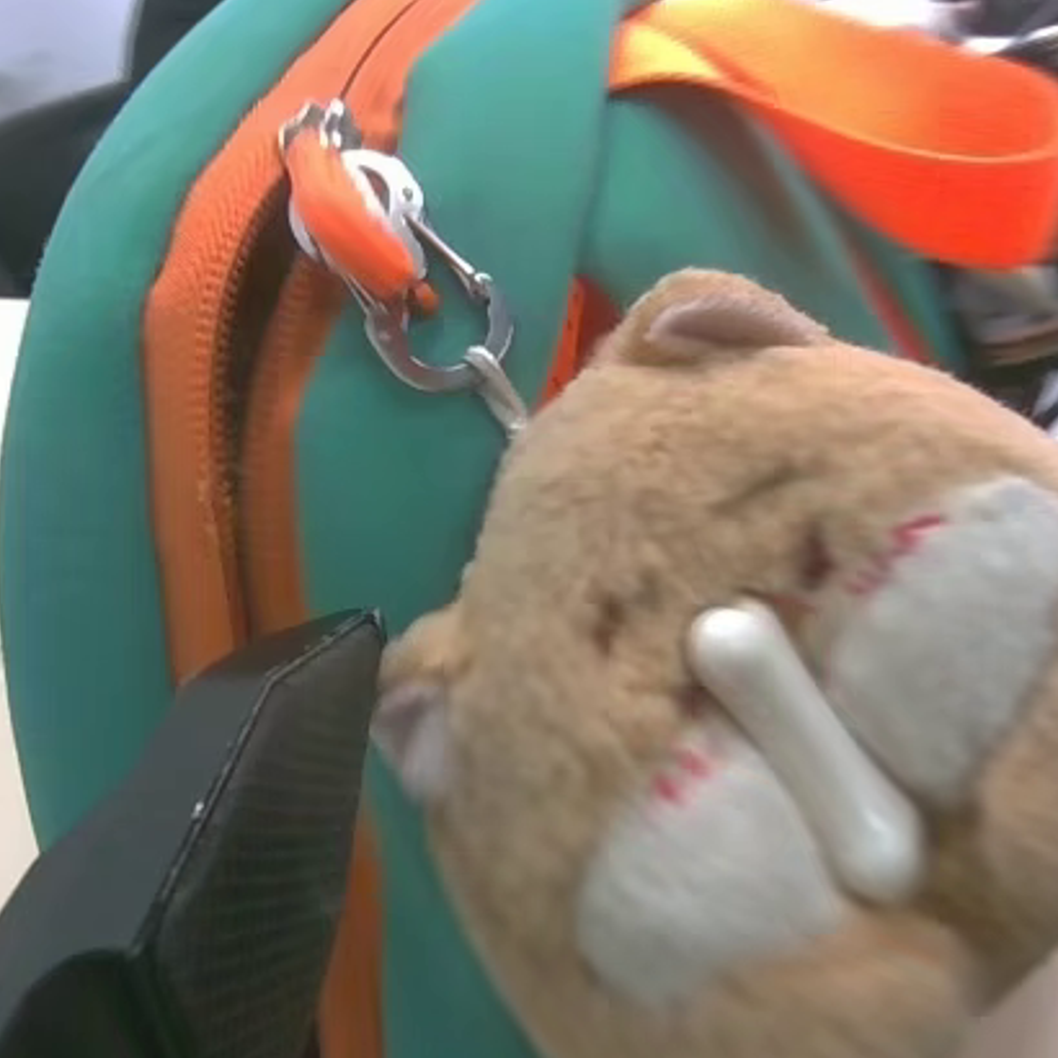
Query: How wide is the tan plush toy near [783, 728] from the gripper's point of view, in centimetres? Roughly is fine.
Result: 6
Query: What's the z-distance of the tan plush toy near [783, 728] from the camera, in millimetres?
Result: 79
